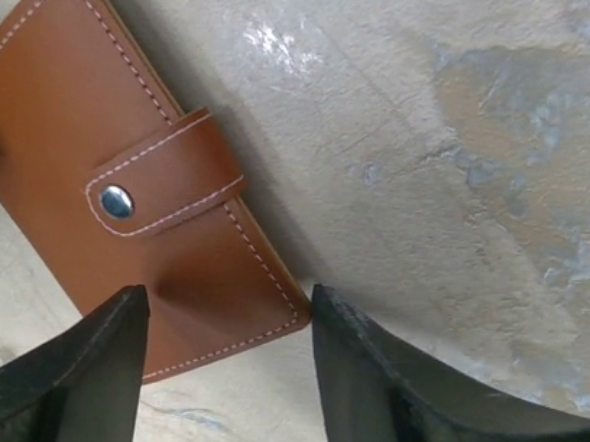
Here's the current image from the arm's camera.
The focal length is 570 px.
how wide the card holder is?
My estimate is 10.2 centimeters.

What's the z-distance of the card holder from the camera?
It's about 14.1 centimeters away.

